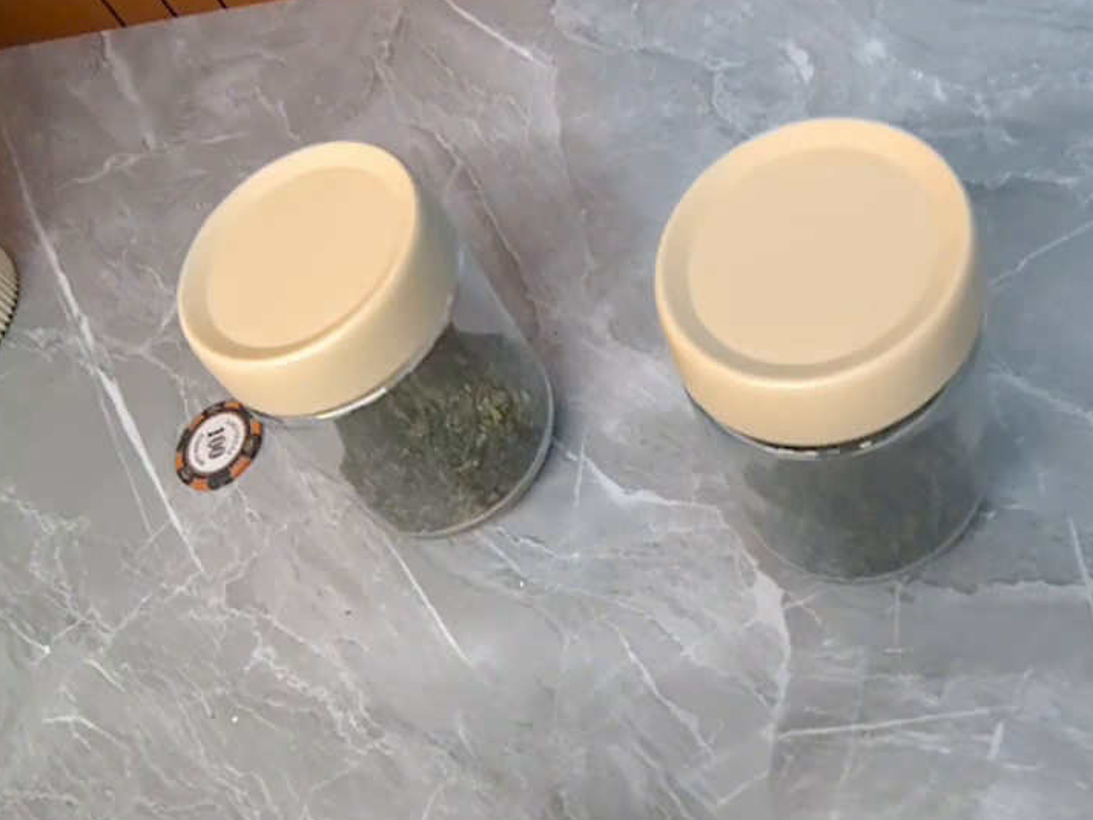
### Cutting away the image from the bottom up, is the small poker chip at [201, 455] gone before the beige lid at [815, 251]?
yes

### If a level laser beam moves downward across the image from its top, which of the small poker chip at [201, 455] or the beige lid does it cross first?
the beige lid

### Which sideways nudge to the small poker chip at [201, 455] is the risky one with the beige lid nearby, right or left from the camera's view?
right

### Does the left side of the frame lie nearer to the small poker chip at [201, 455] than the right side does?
yes

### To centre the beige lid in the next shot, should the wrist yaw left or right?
right

